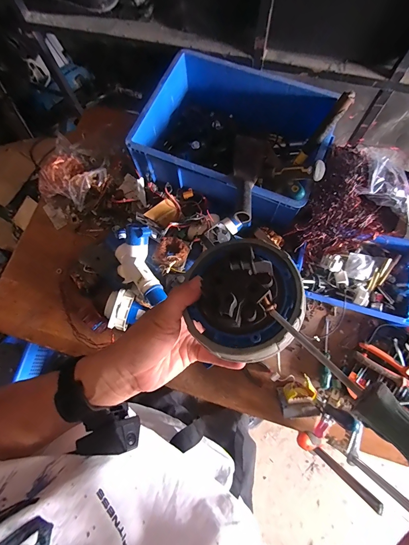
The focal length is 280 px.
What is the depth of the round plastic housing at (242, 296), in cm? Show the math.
Opposite edges: (245, 238), (245, 363)
Actual size: about 10.6 cm
Apparent size = 363 - 238 = 125 px
Distance = focal length * actual size / apparent size = 280 * 10.6 / 125 = 23.7 cm
